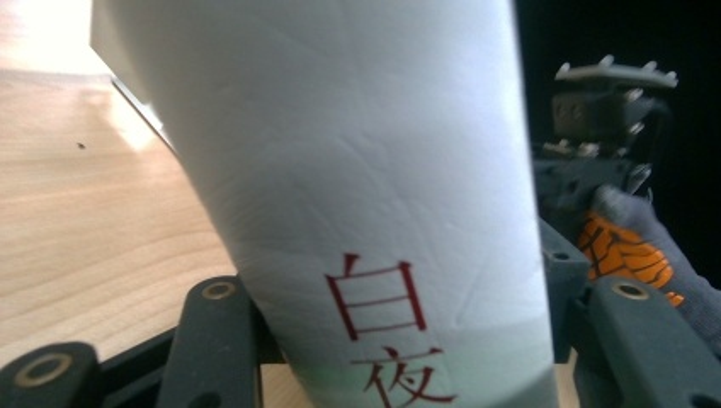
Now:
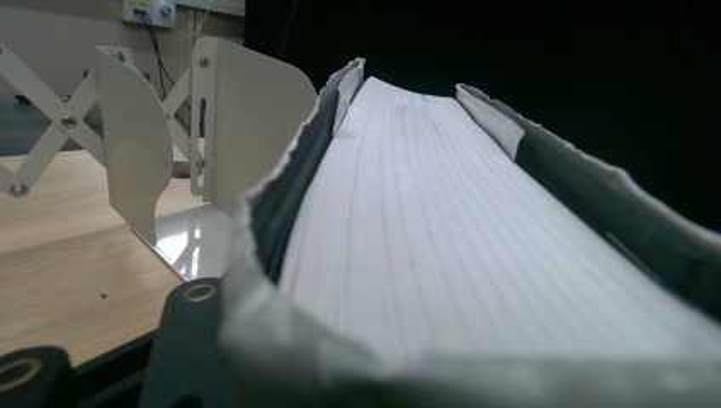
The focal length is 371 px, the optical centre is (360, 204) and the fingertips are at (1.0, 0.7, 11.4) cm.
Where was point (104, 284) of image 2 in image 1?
[81, 134]
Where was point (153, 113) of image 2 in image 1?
out of view
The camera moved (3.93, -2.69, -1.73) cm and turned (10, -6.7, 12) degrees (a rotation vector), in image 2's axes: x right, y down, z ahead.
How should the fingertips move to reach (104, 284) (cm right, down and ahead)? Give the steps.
Match in image 1: (81, 134)
Lens distortion: small
With the camera's turn undone = (81, 134) rotated by (-10, 6.7, -12) degrees = (143, 252)
Shift in x = 143 − 104 = 39 px
Pixels from centre = 143 − 360 = -217 px
Depth = (focal length × move right − pixels from centre × move ahead) ÷ shift = (371 × 3.93 − (-217) × (-1.73)) ÷ 39 = (1458.03 − 375.41) ÷ 39 = 1082.62 ÷ 39 = 27.8 cm
Right of the camera ≈ -19.5 cm
Down from the camera ≈ 6.1 cm
Offset = (right, down, depth) − fingertips = (-19.5, 6.1, 27.8) − (1.0, 0.7, 11.4) = (-20.5, 5.4, 16.4) cm
Between the fingers? no
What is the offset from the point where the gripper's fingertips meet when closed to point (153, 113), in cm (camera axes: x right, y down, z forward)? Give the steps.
Match in image 1: out of view, so can't triangulate
Depth by eye ≈ 23.7 cm
Right of the camera ≈ -13.4 cm
Down from the camera ≈ -5.9 cm
Offset = (right, down, depth) − fingertips = (-13.4, -5.9, 23.7) − (1.0, 0.7, 11.4) = (-14.4, -6.6, 12.3) cm
Between the fingers? no
